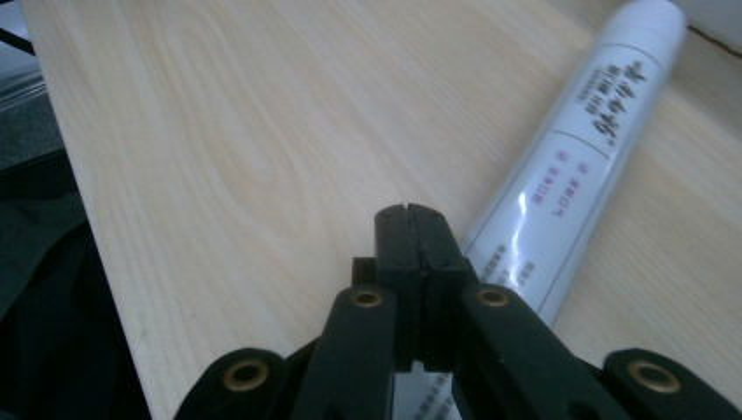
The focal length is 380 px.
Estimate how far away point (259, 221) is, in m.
0.137
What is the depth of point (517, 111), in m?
0.155
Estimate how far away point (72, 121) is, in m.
0.161
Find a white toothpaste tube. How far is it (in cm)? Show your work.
Position in the image: (527, 242)
Opposite edges: (540, 131), (622, 169)
Apparent span = √((622 - 540)² + (169 - 131)²) = 90 px
True span ≈ 2.7 cm
Depth = focal length · true span / apparent span = 380 · 2.7 / 90 = 11.4 cm
